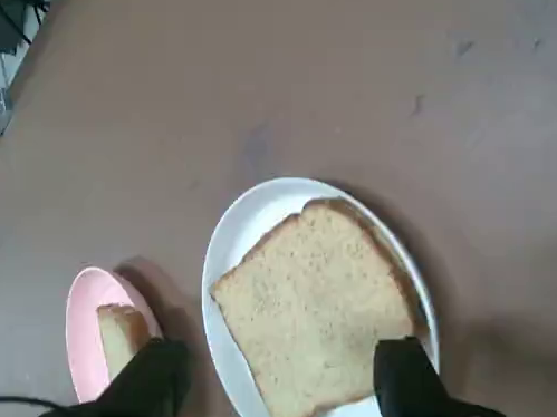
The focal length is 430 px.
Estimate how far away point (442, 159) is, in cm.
21.4
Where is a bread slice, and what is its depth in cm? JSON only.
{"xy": [315, 294], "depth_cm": 24.5}
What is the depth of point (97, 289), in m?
0.46
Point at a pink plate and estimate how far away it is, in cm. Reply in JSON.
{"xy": [97, 287], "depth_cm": 45.5}
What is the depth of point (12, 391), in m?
0.75
